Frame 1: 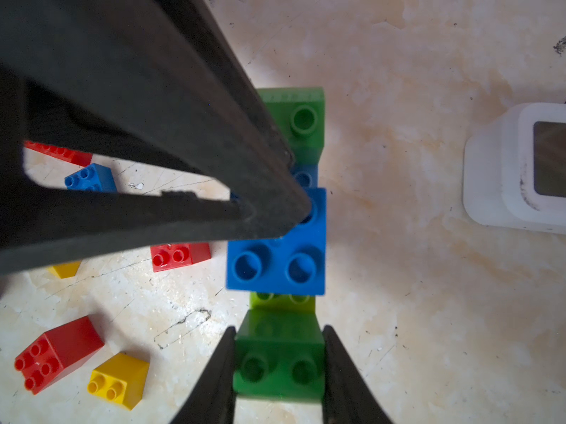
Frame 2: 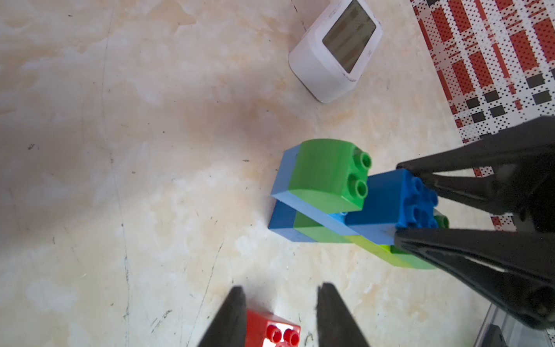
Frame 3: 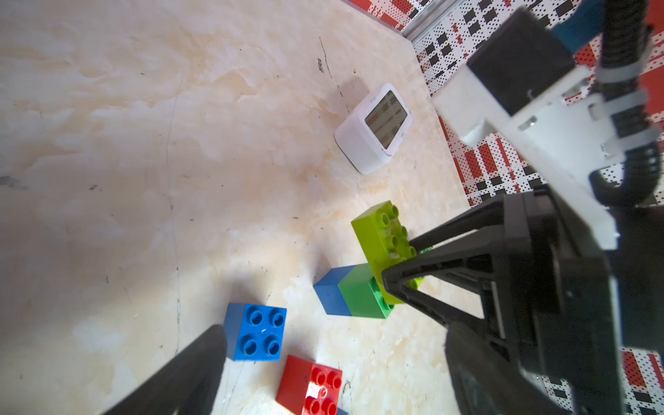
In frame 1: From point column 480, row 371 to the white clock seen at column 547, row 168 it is 6 inches.
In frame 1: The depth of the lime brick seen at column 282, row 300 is 4 inches.
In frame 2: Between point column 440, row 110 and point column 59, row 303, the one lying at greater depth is point column 440, row 110.
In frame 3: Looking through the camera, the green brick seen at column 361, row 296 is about 8 inches away.
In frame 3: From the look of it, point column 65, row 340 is 5 inches from the camera.
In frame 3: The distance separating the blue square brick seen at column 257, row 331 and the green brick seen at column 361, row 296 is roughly 3 inches.
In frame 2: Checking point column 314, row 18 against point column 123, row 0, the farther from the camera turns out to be point column 314, row 18.
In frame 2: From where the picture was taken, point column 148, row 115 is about 8 inches away.
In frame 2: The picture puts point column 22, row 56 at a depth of 7 inches.
